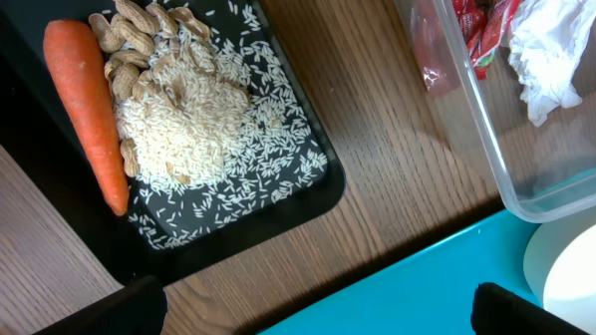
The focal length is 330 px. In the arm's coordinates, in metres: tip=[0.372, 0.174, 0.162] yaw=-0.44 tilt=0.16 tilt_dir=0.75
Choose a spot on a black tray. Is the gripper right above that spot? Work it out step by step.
Black tray: pixel (310, 189)
Going straight down, the gripper lands at: (306, 159)
Gap right in the picture ≈ 0.003 m
Gap up in the picture ≈ -0.025 m
Picture right, in the arm's axes = (cos(yaw), sin(yaw)) = (cos(-0.44), sin(-0.44)) = (0.905, -0.426)
Picture up, in the arm's axes = (-sin(yaw), cos(yaw)) = (0.426, 0.905)
Move = gap right · picture right + gap up · picture up = 0.003 · (0.905, -0.426) + (-0.025) · (0.426, 0.905) = (-0.008, -0.024) m
Target = tip + move = (0.372, 0.174) + (-0.008, -0.024) = (0.364, 0.150) m
Distance to move = √((-0.008)² + (-0.024)²) = 0.025 m
Lined up (within 0.02 m)? 0.025 ≥ 0.02, so no
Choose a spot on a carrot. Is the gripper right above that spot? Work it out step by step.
Carrot: pixel (89, 110)
Going straight down, the gripper lands at: (306, 159)
Gap right in the picture ≈ -0.143 m
Gap up in the picture ≈ 0.040 m
Picture right, in the arm's axes = (cos(yaw), sin(yaw)) = (cos(-0.44), sin(-0.44)) = (0.905, -0.426)
Picture up, in the arm's axes = (-sin(yaw), cos(yaw)) = (0.426, 0.905)
Move = gap right · picture right + gap up · picture up = -0.143 · (0.905, -0.426) + 0.040 · (0.426, 0.905) = (-0.112, 0.097) m
Target = tip + move = (0.372, 0.174) + (-0.112, 0.097) = (0.260, 0.271) m
Distance to move = √((-0.112)² + 0.097²) = 0.148 m
Lined up (within 0.02 m)? 0.148 ≥ 0.02, so no
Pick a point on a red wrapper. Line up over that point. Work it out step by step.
Red wrapper: pixel (476, 29)
Going straight down, the gripper lands at: (306, 159)
Gap right in the picture ≈ 0.110 m
Gap up in the picture ≈ 0.093 m
Picture right, in the arm's axes = (cos(yaw), sin(yaw)) = (cos(-0.44), sin(-0.44)) = (0.905, -0.426)
Picture up, in the arm's axes = (-sin(yaw), cos(yaw)) = (0.426, 0.905)
Move = gap right · picture right + gap up · picture up = 0.110 · (0.905, -0.426) + 0.093 · (0.426, 0.905) = (0.139, 0.037) m
Target = tip + move = (0.372, 0.174) + (0.139, 0.037) = (0.511, 0.211) m
Distance to move = √(0.139² + 0.037²) = 0.144 m
Lined up before moving (within 0.02 m)? 0.144 ≥ 0.02, so no
